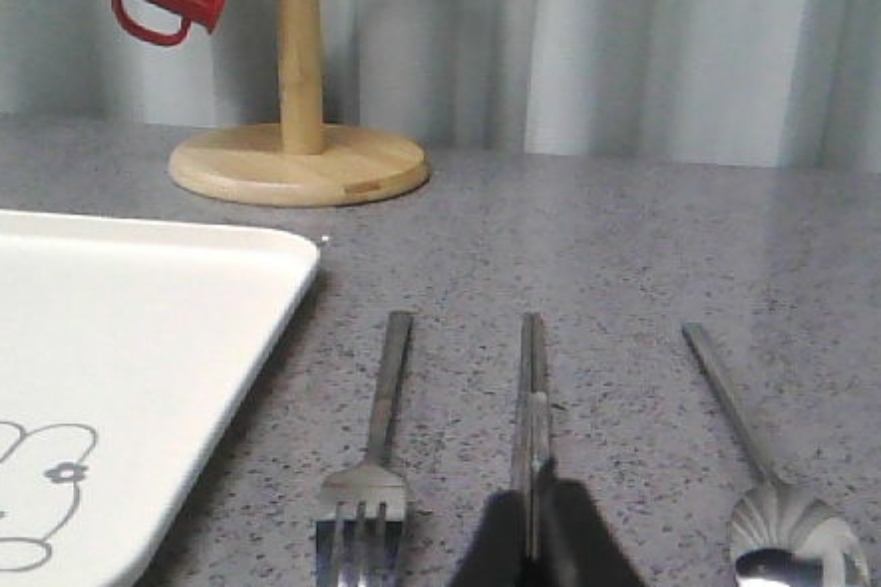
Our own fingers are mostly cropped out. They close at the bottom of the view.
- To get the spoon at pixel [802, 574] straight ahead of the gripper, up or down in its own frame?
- It's down.
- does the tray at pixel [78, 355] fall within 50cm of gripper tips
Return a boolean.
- true
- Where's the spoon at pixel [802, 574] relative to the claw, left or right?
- Right, as far as I can tell.
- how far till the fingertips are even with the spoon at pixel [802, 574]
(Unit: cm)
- Approx. 11.7cm.
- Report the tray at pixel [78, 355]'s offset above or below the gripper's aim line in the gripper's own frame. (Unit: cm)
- The gripper should go 7.5cm down.
